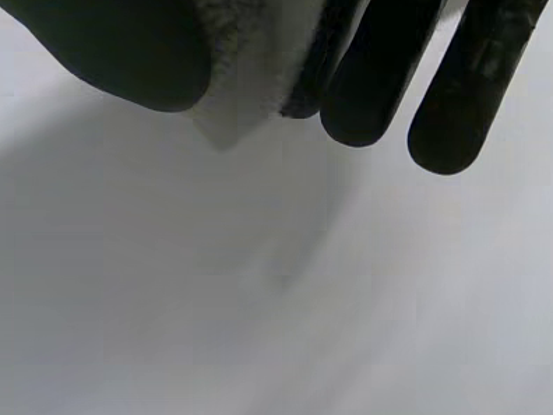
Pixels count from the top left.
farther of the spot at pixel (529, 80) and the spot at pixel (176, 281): the spot at pixel (529, 80)
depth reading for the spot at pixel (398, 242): 22.3 centimeters
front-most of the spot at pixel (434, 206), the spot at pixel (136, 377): the spot at pixel (136, 377)
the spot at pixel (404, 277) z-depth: 22.1 centimeters
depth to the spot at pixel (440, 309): 22.6 centimeters
